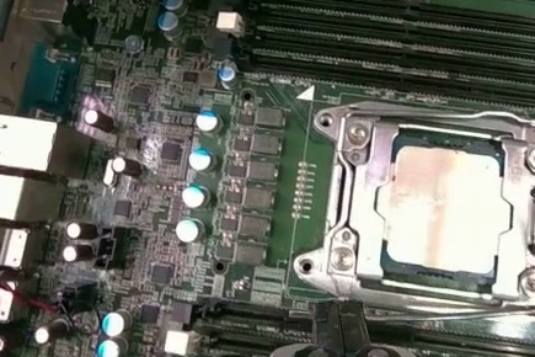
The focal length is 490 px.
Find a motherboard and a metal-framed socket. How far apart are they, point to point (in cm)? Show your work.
Motherboard: pixel (271, 175), depth ≈ 18.4 cm
Metal-framed socket: pixel (346, 201), depth ≈ 18.3 cm
Difference across the image ≈ 3.0 cm
Depth difference = 18.4 − 18.3 = 0.1 cm
Straight-line distance = √(difference across the image² + depth difference²) = √(3.0² + 0.1²) = 3.0 cm
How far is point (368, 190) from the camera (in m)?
0.182
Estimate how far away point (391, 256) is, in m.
0.177
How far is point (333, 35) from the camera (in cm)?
20.0
